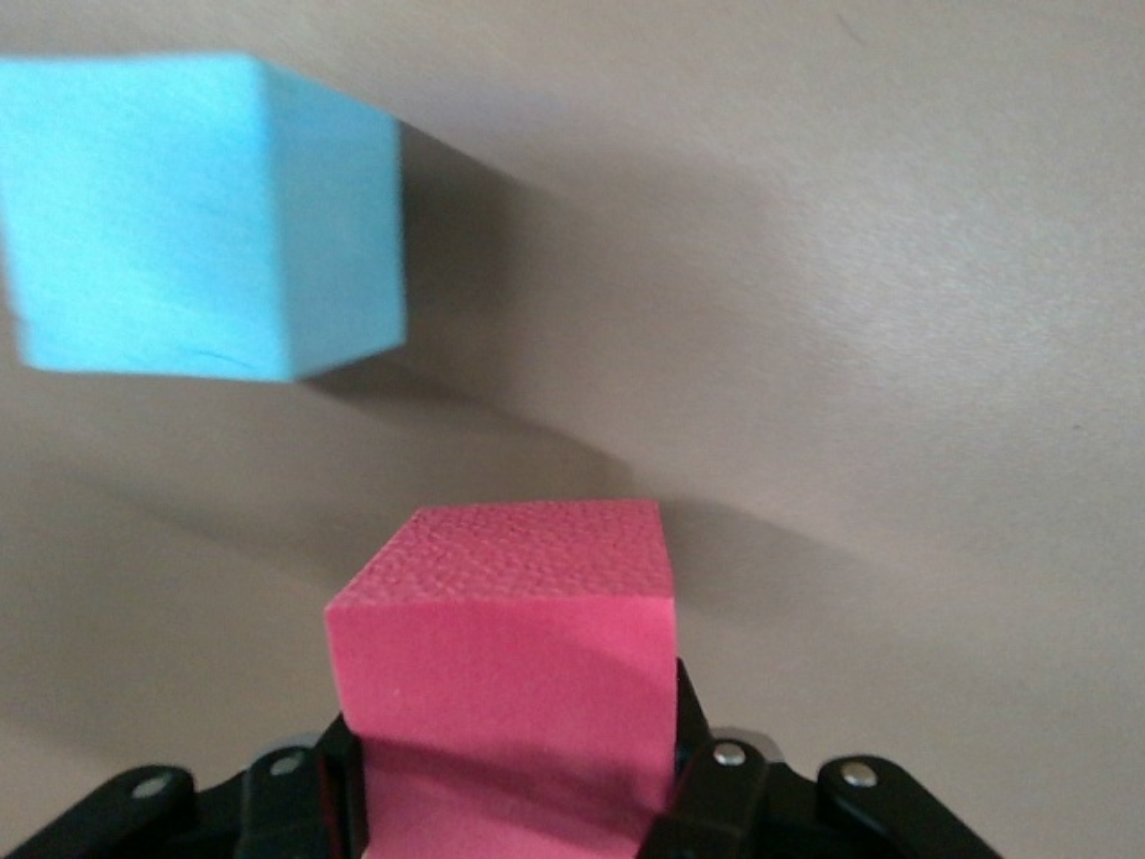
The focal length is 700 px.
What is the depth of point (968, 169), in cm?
16.3
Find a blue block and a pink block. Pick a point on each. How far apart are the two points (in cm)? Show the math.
Blue block: at (201, 206), depth ≈ 12.8 cm
Pink block: at (503, 639), depth ≈ 10.8 cm
Offset across the image ≈ 9.5 cm
Depth offset = 12.8 - 10.8 = 2.0 cm
Distance = √(offset across the image² + depth offset²) = √(9.5² + 2.0²) = 9.7 cm
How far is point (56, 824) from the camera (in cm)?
9.7
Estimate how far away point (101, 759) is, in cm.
25.5
